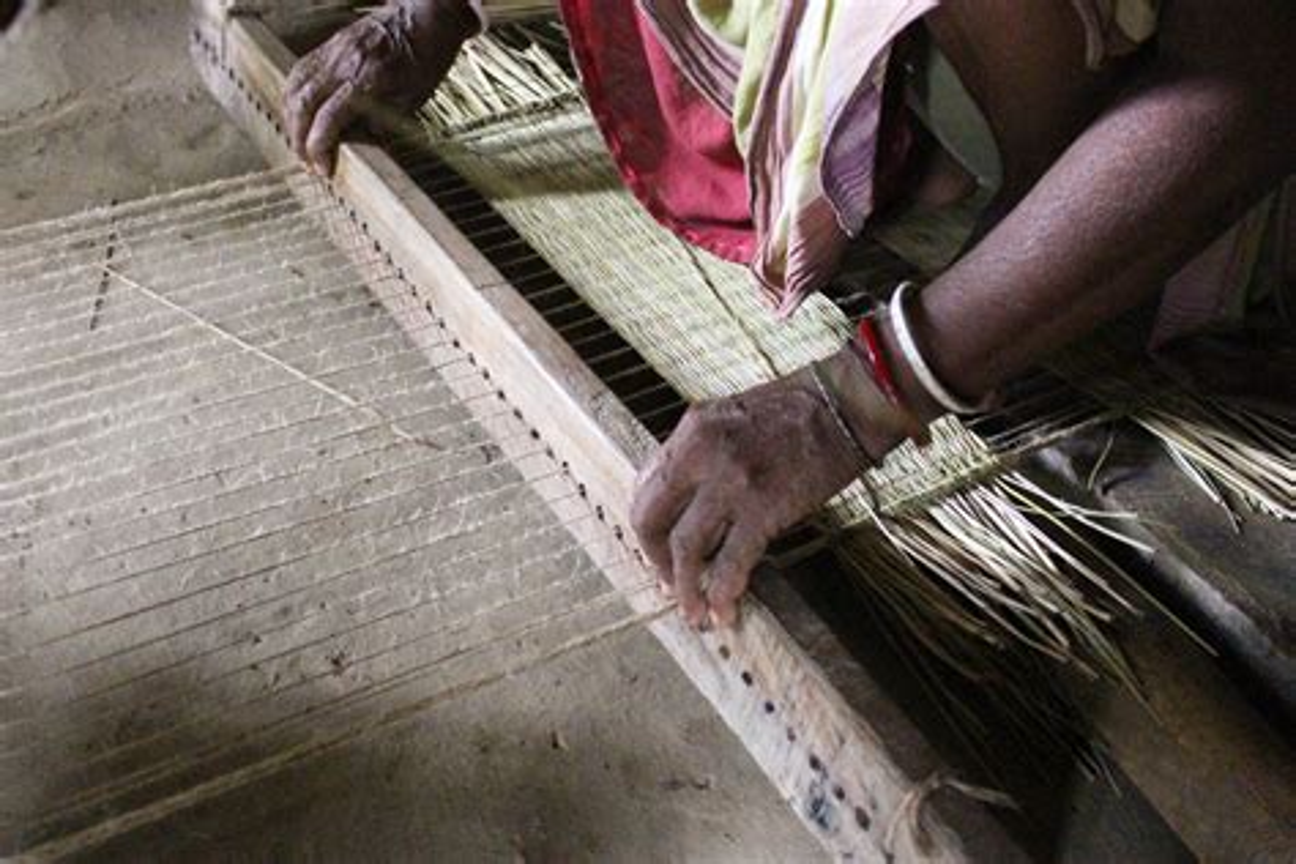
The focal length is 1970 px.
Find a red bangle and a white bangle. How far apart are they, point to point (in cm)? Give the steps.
Red bangle: pixel (876, 356), depth ~ 95.4 cm
White bangle: pixel (920, 362), depth ~ 94.6 cm
Gap in the image plane ~ 2.0 cm
Depth gap = 95.4 - 94.6 = 0.8 cm
Distance = sqrt(gap in the image plane**2 + depth gap**2) = sqrt(2.0**2 + 0.8**2) = 2.2 cm
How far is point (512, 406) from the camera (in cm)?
112.5
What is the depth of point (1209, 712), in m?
0.954
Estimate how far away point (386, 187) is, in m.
1.241
